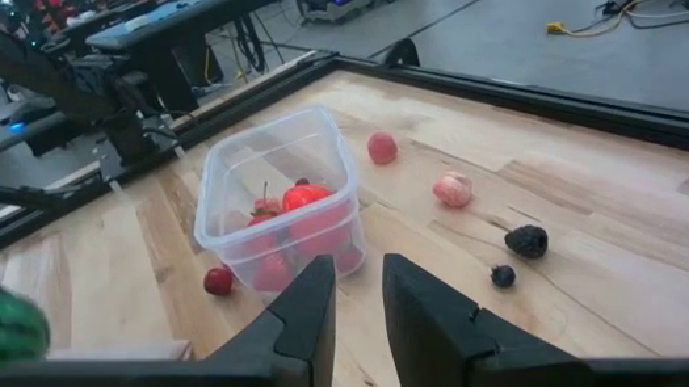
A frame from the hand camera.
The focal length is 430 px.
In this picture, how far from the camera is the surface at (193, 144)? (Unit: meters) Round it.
0.67 m
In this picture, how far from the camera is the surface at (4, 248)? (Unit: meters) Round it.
0.58 m
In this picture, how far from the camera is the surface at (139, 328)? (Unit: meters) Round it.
0.36 m
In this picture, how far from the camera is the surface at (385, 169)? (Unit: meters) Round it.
0.45 m
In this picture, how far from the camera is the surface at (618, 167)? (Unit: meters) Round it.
0.35 m
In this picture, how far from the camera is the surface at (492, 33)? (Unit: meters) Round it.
3.01 m
